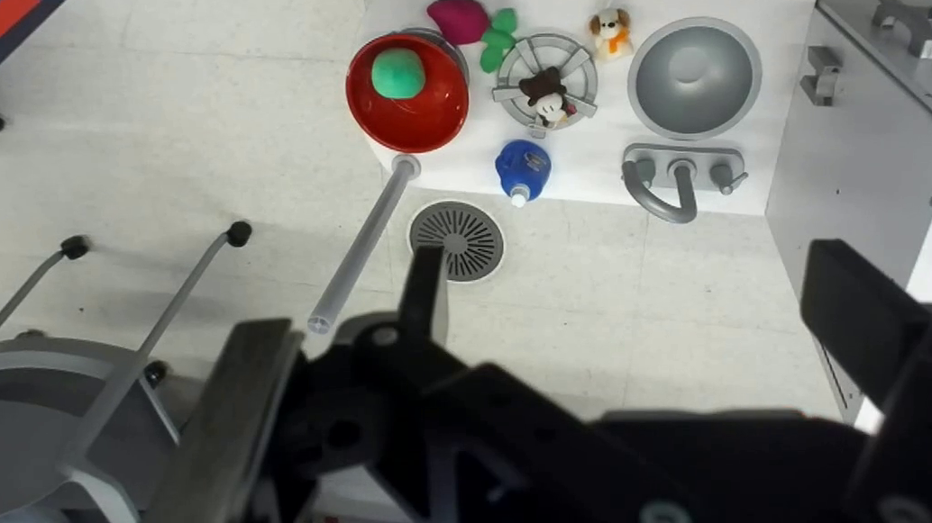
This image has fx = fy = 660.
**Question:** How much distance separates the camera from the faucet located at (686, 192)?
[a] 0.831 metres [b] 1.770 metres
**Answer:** a

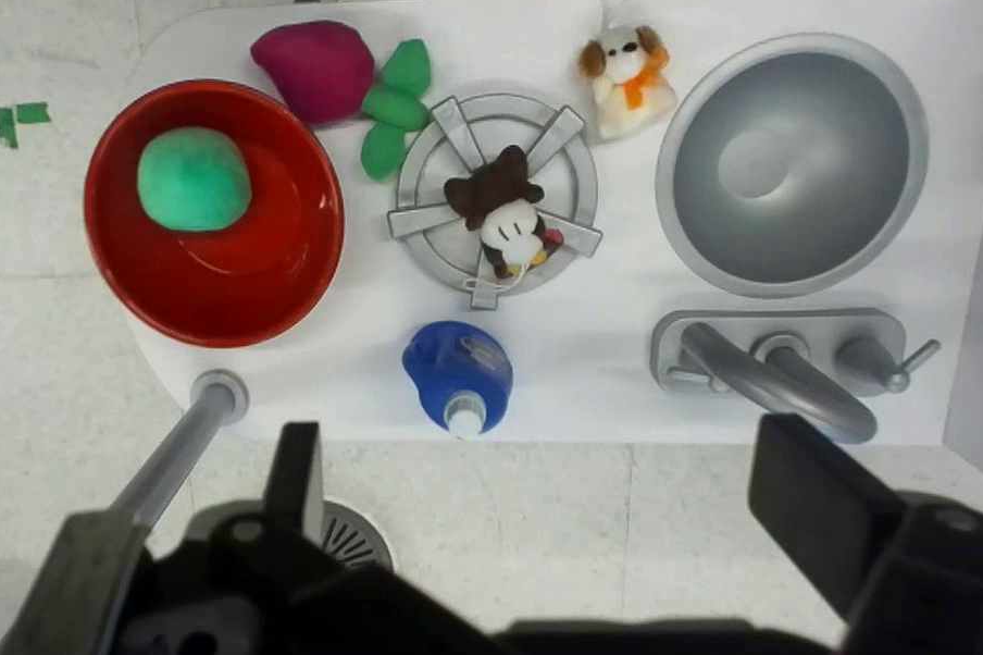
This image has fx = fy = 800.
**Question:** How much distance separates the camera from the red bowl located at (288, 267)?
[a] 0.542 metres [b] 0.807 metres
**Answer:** a

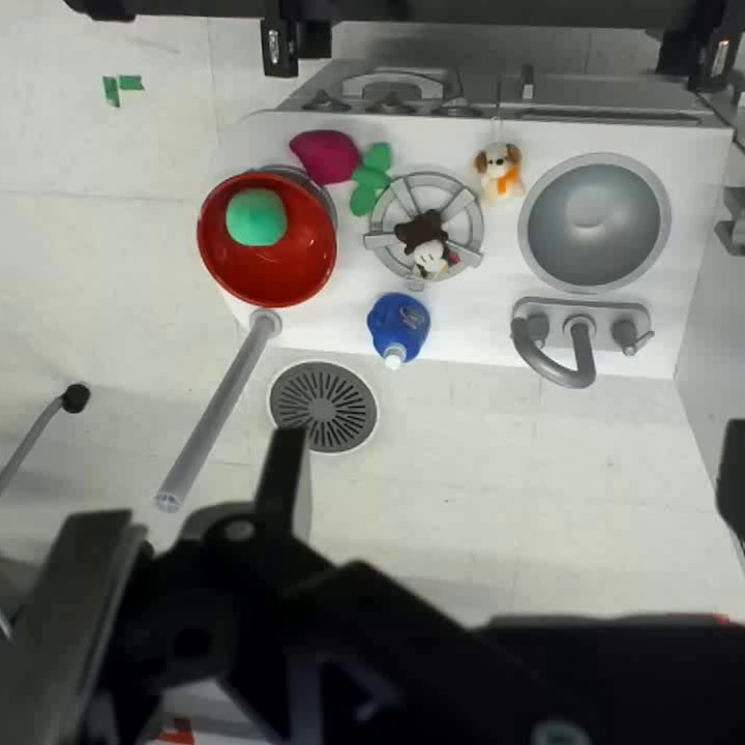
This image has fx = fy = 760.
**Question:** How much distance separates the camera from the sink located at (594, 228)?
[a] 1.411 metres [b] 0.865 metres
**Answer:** b

